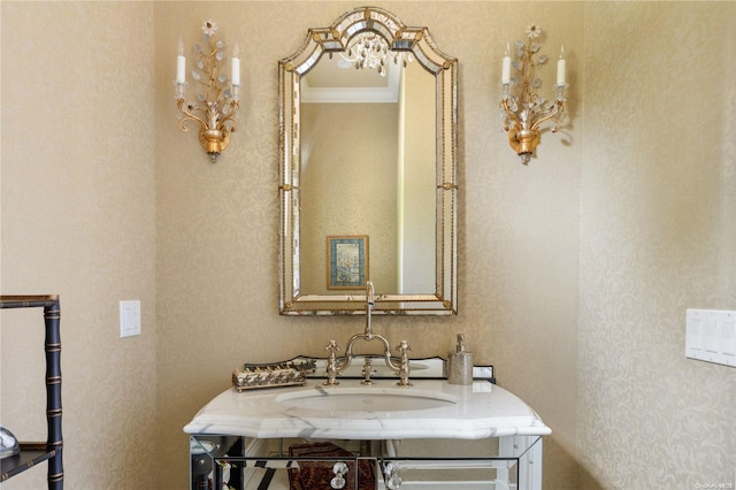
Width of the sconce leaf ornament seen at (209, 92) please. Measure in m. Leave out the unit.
0.22
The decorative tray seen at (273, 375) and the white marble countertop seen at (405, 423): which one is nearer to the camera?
white marble countertop
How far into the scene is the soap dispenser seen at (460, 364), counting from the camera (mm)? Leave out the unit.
1798
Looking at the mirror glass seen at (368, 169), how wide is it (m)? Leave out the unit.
0.61
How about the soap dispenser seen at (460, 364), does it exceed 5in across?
no
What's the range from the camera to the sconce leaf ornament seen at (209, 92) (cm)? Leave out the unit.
192
